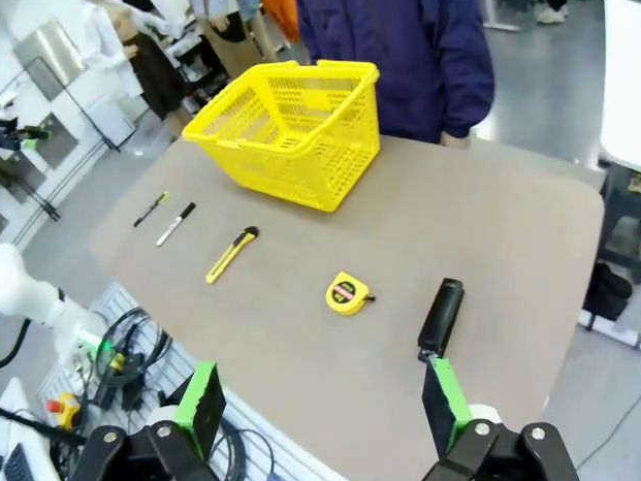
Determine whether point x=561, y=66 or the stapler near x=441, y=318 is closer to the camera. the stapler near x=441, y=318
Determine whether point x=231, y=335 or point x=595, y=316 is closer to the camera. point x=231, y=335
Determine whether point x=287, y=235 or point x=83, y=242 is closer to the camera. point x=287, y=235
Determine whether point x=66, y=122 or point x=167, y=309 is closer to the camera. point x=167, y=309
